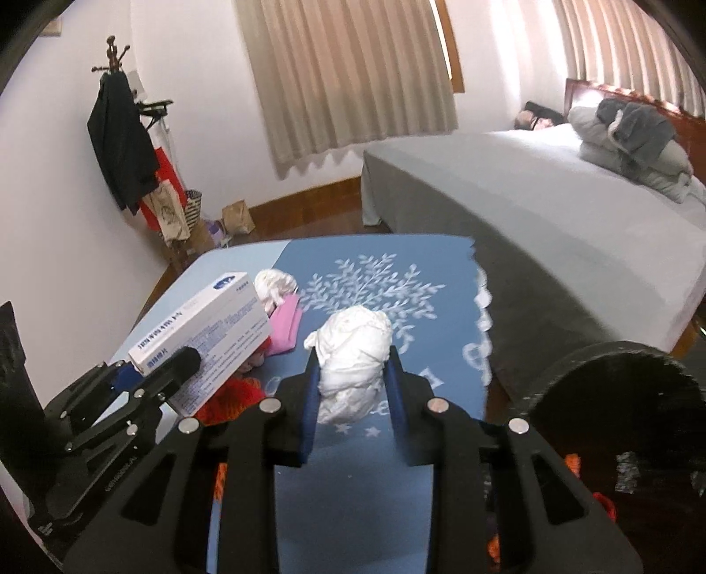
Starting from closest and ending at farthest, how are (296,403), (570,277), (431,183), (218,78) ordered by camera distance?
(296,403) < (570,277) < (431,183) < (218,78)

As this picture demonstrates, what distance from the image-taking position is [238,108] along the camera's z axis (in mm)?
1546

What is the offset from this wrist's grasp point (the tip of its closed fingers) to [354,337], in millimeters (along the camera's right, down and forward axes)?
(-1, -18, -23)

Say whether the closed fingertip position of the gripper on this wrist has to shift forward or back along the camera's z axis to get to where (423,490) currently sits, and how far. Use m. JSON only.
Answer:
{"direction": "forward", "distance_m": 0.028}

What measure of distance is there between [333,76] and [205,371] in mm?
2127

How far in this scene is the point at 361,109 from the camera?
170.6 centimetres

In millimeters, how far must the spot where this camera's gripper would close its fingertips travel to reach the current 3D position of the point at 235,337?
94

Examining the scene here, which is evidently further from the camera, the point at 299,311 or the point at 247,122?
the point at 247,122

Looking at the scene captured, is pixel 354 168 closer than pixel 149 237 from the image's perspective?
No

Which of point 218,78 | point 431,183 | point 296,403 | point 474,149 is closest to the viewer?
point 296,403

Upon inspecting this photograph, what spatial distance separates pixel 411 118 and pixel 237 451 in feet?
7.478

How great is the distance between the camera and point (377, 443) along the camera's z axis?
0.652 feet

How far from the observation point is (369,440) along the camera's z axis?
0.663 ft

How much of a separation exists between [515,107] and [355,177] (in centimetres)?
186.9

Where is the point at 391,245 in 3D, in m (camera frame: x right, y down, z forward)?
(0.059, -0.071, 0.430)

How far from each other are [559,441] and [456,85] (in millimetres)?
2564

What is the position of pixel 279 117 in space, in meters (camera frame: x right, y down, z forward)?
(-0.552, -1.259, 1.633)

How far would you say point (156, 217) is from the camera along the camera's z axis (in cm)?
111.3

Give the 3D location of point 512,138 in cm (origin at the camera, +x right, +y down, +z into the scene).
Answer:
(99.8, -95.2, 129.2)

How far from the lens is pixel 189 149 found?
1603 mm

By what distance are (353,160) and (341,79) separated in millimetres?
693

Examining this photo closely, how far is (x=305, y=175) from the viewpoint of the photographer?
79.05 inches

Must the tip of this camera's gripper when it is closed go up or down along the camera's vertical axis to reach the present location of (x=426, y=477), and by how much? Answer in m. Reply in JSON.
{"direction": "down", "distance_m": 0.108}

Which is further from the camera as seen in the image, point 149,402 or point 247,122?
point 247,122

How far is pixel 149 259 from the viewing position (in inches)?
52.67

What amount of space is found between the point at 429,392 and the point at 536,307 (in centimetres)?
51.3

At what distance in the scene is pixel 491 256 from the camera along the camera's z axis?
59.8 cm
